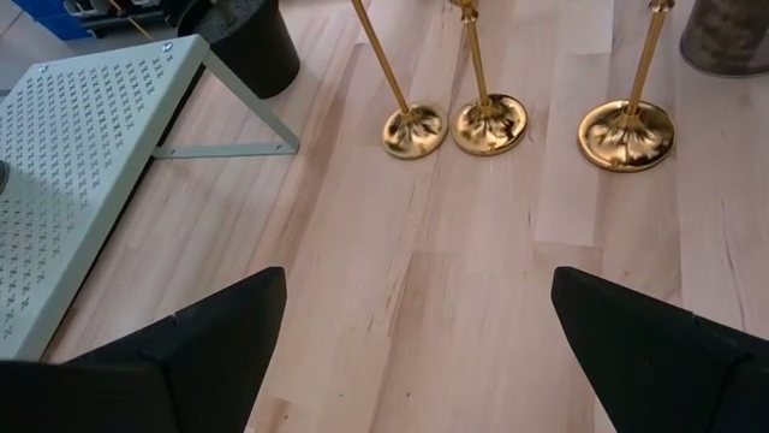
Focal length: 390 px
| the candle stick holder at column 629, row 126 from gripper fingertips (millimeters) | 266 |
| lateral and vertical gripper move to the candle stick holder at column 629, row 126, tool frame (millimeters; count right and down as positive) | 171, -22 |
